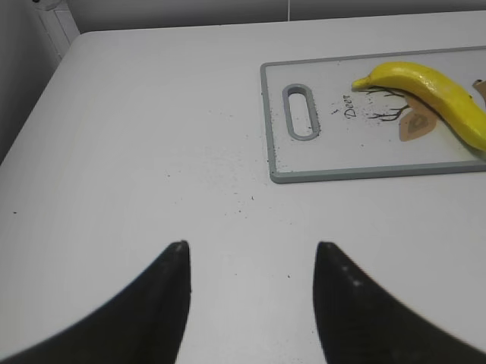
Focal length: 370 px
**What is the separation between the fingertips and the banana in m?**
0.418 m in a straight line.

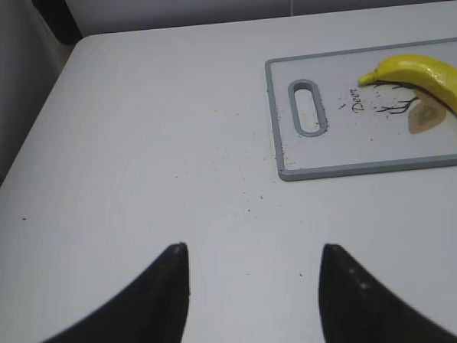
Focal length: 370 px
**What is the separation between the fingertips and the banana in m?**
0.436 m in a straight line.

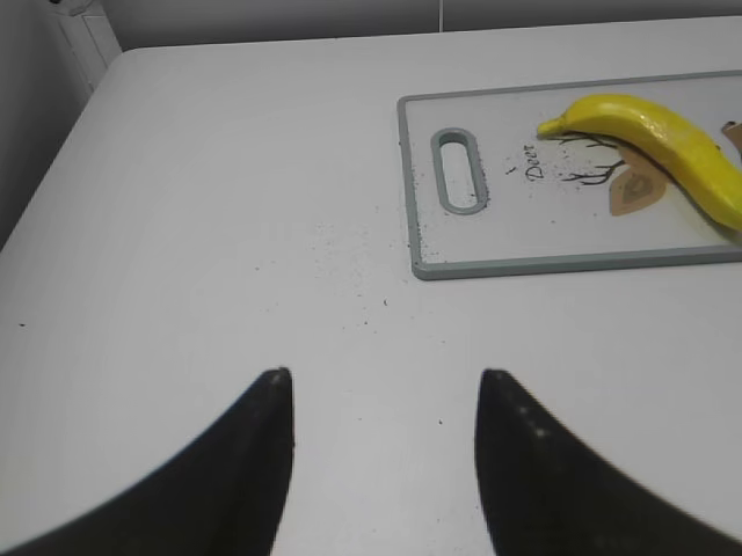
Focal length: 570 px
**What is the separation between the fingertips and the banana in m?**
0.418 m in a straight line.

